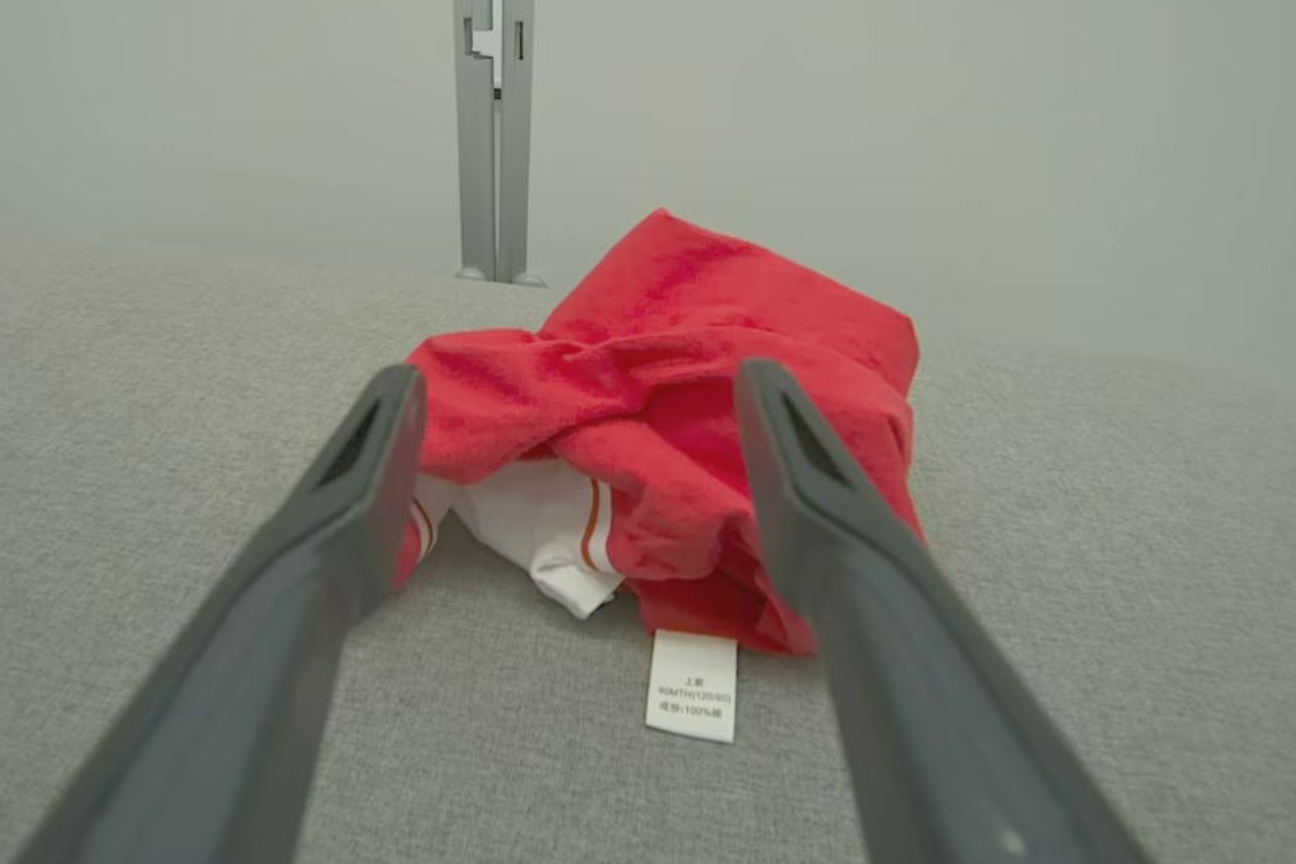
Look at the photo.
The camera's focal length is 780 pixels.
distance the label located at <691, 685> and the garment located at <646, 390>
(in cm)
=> Close to 9.2 centimeters.
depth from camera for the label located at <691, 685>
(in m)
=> Around 0.239 meters.
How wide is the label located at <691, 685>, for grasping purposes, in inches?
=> I'd estimate 1.0 inches.
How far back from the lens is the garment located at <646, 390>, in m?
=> 0.251 meters.
